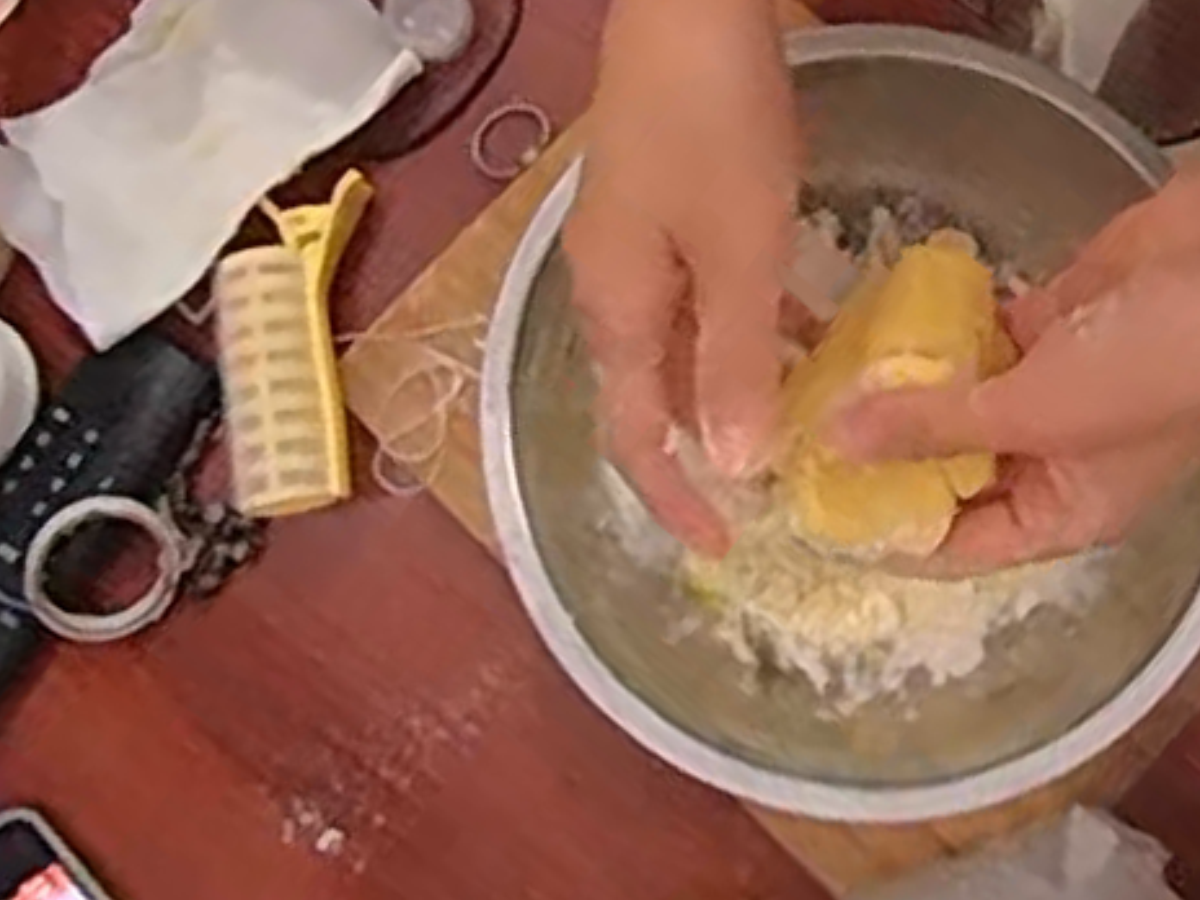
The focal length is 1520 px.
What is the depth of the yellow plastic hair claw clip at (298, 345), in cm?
50.4
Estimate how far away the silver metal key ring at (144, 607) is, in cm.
50.1
